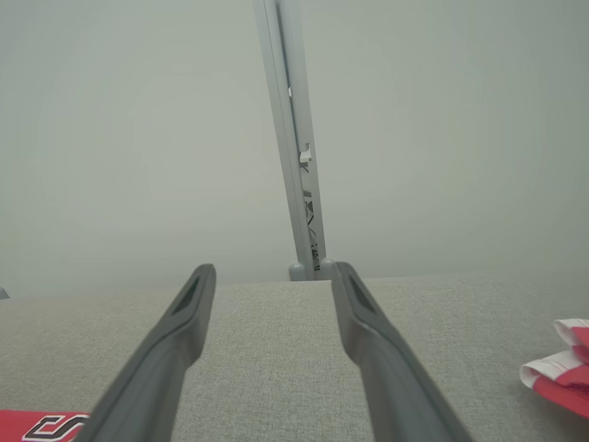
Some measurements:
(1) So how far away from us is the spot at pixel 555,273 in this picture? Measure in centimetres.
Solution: 35.6cm
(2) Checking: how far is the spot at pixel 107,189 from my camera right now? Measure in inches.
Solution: 27.4in
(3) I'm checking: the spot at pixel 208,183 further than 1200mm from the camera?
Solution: no
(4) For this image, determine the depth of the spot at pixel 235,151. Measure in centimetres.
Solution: 63.5cm
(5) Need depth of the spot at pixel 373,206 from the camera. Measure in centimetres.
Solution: 64.6cm
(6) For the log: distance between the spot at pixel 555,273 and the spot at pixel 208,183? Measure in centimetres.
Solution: 59.5cm
